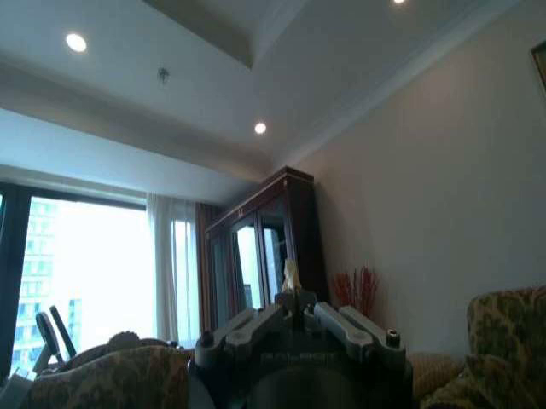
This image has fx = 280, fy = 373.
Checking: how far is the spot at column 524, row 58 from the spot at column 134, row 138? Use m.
2.91 metres
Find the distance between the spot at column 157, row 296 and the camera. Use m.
3.18 metres
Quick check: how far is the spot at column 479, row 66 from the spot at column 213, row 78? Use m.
1.97 metres
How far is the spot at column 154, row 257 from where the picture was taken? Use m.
3.27 metres
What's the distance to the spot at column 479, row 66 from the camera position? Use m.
1.96 metres
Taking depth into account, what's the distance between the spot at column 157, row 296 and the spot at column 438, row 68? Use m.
3.23 metres
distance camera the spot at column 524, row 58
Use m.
1.78 metres
